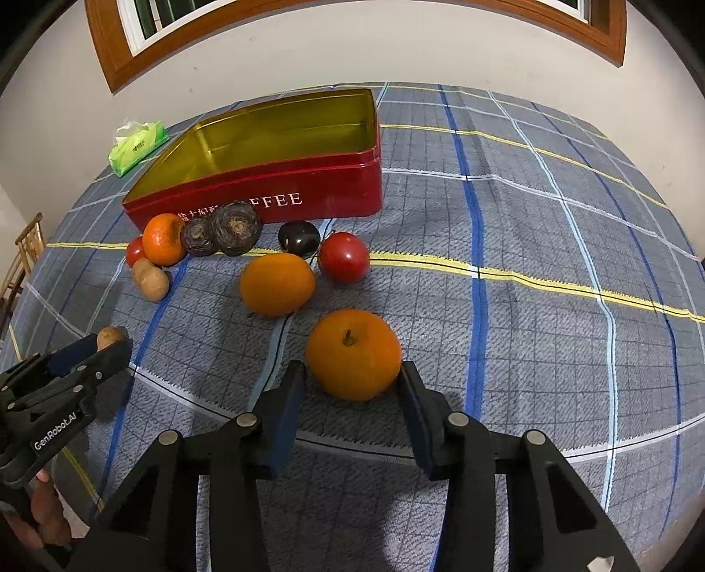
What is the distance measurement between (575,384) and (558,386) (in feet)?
0.046

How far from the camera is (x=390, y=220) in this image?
0.184 metres

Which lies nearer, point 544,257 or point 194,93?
point 544,257

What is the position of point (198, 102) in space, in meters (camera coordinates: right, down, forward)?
(-0.444, -0.573, 0.538)

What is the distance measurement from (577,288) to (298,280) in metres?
0.183

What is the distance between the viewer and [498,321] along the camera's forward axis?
0.135 metres

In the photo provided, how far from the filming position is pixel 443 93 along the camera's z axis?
0.361 meters

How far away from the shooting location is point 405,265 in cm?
16.0

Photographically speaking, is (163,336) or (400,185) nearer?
(163,336)

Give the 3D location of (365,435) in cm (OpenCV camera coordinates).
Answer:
(0.6, 6.3, 11.4)

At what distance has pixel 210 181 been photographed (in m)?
0.160

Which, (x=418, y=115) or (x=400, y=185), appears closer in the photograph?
(x=400, y=185)

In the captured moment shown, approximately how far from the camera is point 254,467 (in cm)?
6.1

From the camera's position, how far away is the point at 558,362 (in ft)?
0.385

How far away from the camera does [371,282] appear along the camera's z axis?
157 mm

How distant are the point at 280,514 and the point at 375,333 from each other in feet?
0.324

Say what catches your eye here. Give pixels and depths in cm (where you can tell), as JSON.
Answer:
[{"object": "chair", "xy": [22, 255]}, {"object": "red tomato", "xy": [344, 263], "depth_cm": 14.3}, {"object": "dark plum", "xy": [298, 238], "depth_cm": 15.7}, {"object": "stem", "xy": [349, 339], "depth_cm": 10.6}]

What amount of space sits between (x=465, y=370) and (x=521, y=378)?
0.032m
